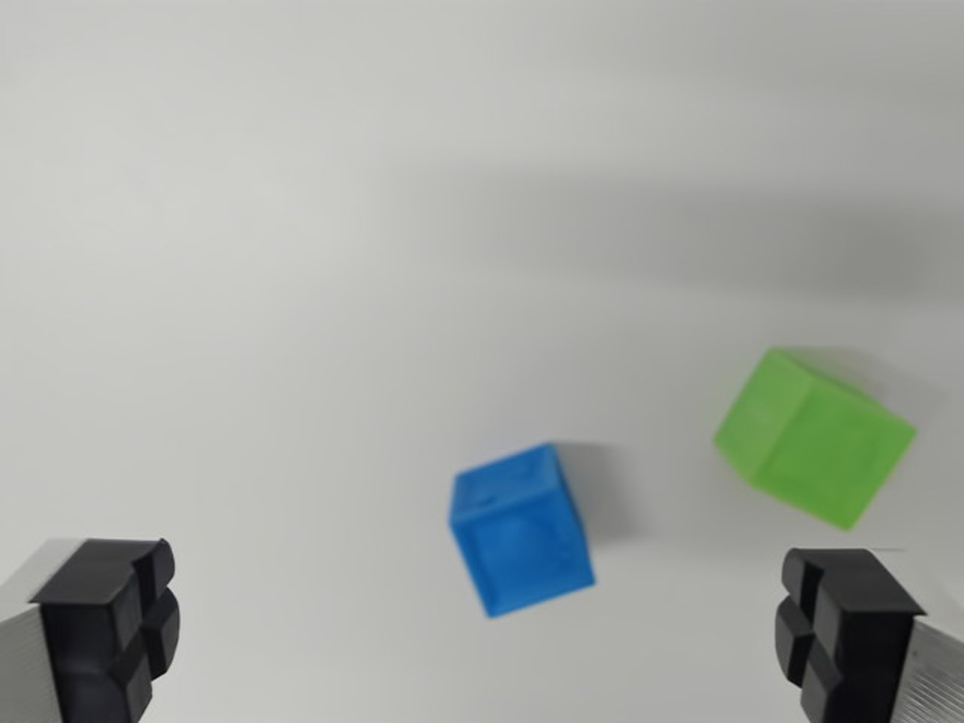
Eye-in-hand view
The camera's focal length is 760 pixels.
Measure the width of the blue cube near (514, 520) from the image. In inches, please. About 2 in, judging by the image.
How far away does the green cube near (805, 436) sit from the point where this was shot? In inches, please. It's 13 in away.
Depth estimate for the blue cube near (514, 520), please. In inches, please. Around 14 in.
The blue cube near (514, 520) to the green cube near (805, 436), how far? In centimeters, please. 13 cm
